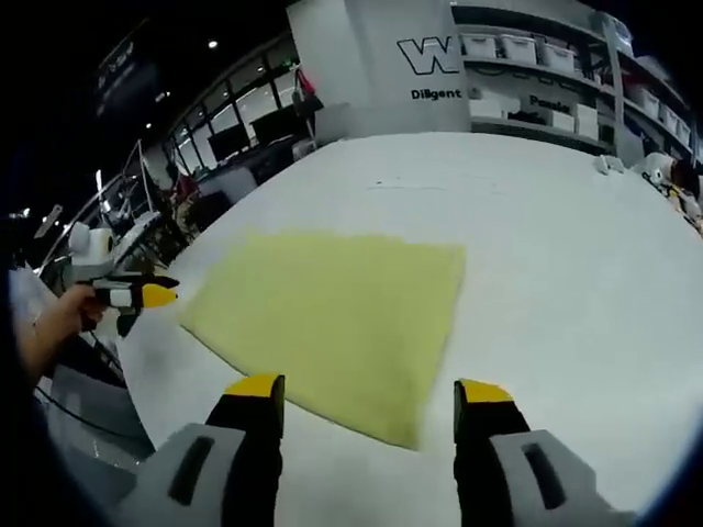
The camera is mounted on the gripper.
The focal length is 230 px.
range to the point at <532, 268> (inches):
8.4
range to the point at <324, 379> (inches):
7.2
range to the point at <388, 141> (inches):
31.4
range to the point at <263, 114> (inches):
114.7
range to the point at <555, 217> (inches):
10.5
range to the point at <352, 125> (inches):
39.6
